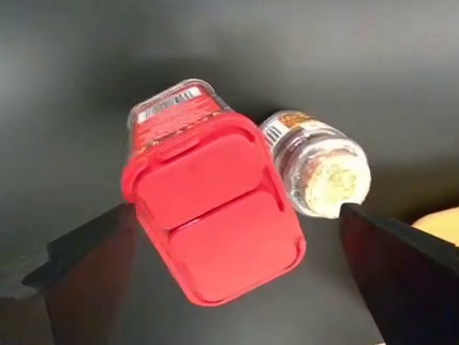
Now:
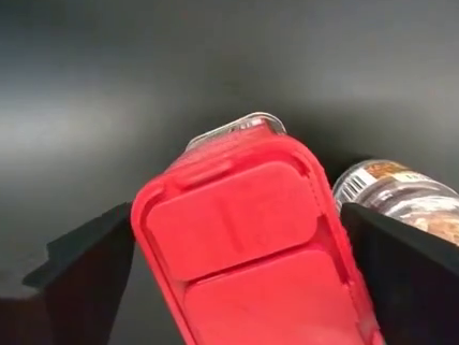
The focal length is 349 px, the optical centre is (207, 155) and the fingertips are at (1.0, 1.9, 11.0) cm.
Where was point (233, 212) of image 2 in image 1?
[203, 174]
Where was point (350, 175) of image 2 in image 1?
[268, 125]
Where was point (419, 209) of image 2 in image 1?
[321, 150]
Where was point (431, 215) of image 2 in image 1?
[329, 154]
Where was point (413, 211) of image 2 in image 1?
[317, 152]
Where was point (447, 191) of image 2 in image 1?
[338, 134]
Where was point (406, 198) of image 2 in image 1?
[312, 142]
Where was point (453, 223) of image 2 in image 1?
[342, 157]
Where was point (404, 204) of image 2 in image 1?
[311, 147]
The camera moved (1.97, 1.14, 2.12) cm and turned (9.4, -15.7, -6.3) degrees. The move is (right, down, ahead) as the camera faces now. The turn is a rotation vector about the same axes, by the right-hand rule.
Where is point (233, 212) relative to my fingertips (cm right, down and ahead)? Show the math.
Same point in image 1: (203, 174)
Lens distortion: small
With the camera's turn undone = (203, 174) rotated by (-9.4, 15.7, 6.3) degrees = (296, 239)
Parallax in x = 296 − 233 = 63 px
Pixels from centre = 296 − 207 = 89 px
Depth = (focal length × move right − pixels from centre × move ahead) ÷ parallax = (349 × 1.97 − 89 × 2.12) ÷ 63 = (687.53 − 188.68) ÷ 63 = 498.85 ÷ 63 = 7.9 cm
Right of the camera = (x − centre x) × depth ÷ focal length = (233 − 207) × 7.9 ÷ 349 = 0.6 cm
Down from the camera = (y − centre y) × depth ÷ focal length = (212 − 155) × 7.9 ÷ 349 = 1.3 cm
Offset = (right, down, depth) − fingertips = (0.6, 1.3, 7.9) − (1.0, 1.9, 11.0) = (-0.4, -0.6, -3.1) cm
If I closed now, would that point be between the fingertips? maybe
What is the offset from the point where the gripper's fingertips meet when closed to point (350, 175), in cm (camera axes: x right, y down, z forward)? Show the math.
Same point in image 1: (268, 125)
Lens distortion: small
With the camera's turn undone = (268, 125) rotated by (-9.4, 15.7, 6.3) degrees = (374, 196)
Parallax in x = 374 − 350 = 24 px
Pixels from centre = 374 − 207 = 167 px
Depth = (focal length × move right − pixels from centre × move ahead) ÷ parallax = (349 × 1.97 − 167 × 2.12) ÷ 24 = (687.53 − 354.04) ÷ 24 = 333.49 ÷ 24 = 13.9 cm
Right of the camera = (x − centre x) × depth ÷ focal length = (350 − 207) × 13.9 ÷ 349 = 5.7 cm
Down from the camera = (y − centre y) × depth ÷ focal length = (175 − 155) × 13.9 ÷ 349 = 0.8 cm
Offset = (right, down, depth) − fingertips = (5.7, 0.8, 13.9) − (1.0, 1.9, 11.0) = (4.7, -1.1, 2.9) cm
If I closed now, would that point be between the fingertips? no
